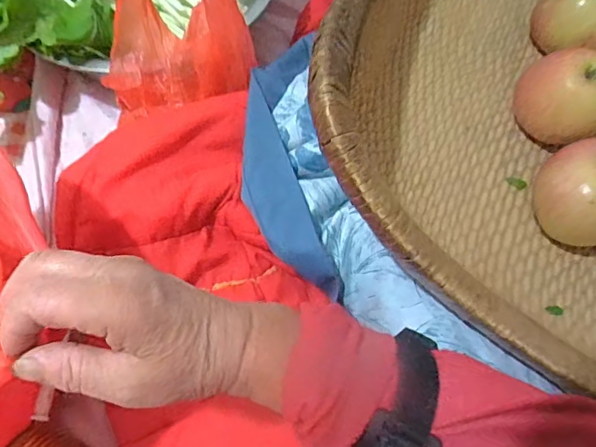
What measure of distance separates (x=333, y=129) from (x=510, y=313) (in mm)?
177

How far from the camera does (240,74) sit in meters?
0.484

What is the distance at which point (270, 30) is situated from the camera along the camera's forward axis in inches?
27.20

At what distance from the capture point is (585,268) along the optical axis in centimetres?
46.6

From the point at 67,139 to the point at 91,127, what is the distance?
0.030 m

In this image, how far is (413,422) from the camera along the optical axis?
245 mm

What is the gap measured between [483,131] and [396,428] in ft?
1.141

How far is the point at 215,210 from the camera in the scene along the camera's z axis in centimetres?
44.3

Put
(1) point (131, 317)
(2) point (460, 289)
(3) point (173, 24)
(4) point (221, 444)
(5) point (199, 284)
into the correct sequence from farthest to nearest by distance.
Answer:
(3) point (173, 24) > (5) point (199, 284) > (4) point (221, 444) > (2) point (460, 289) > (1) point (131, 317)

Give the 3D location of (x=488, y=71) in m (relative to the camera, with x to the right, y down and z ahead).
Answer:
(0.198, -0.159, 0.528)

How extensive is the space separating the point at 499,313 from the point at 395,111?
22.6 cm

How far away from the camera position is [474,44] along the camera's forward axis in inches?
20.97

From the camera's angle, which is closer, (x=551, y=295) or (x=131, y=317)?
(x=131, y=317)

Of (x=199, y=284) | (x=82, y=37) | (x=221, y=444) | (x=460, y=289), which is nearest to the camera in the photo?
(x=460, y=289)

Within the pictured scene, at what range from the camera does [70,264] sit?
0.786 ft

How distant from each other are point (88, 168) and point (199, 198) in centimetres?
10.6

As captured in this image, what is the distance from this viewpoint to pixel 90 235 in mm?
421

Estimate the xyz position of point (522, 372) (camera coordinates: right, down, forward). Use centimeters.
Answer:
(16.2, 10.7, 36.8)

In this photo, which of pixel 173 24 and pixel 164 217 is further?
pixel 173 24

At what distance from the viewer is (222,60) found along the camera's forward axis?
1.550ft

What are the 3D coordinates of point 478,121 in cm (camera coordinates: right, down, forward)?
(18.0, -10.2, 50.5)

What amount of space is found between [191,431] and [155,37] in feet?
1.164

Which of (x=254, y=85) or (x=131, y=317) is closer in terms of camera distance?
(x=131, y=317)
